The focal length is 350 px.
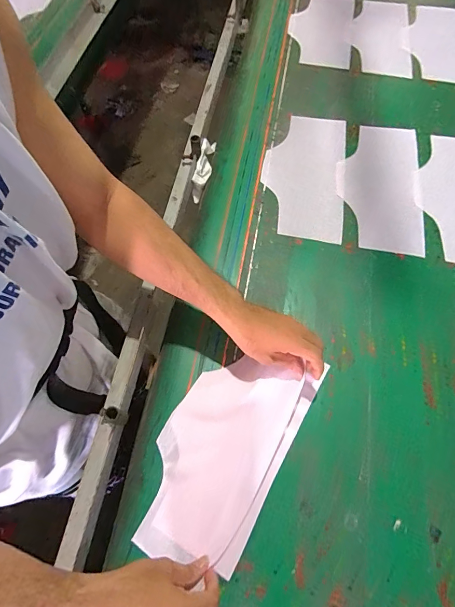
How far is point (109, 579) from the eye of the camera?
1.257ft

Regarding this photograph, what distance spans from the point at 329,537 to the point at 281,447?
0.406 ft

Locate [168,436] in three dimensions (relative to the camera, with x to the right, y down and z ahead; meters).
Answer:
(-0.087, 0.195, 0.517)

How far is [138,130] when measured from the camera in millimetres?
2034

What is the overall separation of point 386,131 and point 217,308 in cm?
59.4

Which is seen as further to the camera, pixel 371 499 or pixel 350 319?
pixel 350 319

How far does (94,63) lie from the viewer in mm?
2106

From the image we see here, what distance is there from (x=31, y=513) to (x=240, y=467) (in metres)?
0.62

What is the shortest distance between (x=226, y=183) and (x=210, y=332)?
321 millimetres

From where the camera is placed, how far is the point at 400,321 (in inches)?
22.74

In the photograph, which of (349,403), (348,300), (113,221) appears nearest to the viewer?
(113,221)

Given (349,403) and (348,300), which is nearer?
(349,403)

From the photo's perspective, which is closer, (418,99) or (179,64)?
(418,99)

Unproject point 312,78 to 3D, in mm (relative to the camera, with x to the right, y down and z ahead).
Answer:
(209, -558, 846)

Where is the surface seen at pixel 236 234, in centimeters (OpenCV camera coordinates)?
(1.8, -13.2, 65.8)

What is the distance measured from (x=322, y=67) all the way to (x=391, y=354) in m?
0.72

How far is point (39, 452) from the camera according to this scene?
0.47 m

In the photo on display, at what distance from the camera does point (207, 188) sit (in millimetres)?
718

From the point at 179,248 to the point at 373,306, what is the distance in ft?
1.13

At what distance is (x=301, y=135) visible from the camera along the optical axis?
760 millimetres

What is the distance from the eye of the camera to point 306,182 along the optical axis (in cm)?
69.9

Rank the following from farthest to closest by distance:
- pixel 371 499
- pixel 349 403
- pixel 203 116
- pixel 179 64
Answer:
pixel 179 64
pixel 203 116
pixel 349 403
pixel 371 499

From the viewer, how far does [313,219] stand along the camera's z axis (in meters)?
0.66
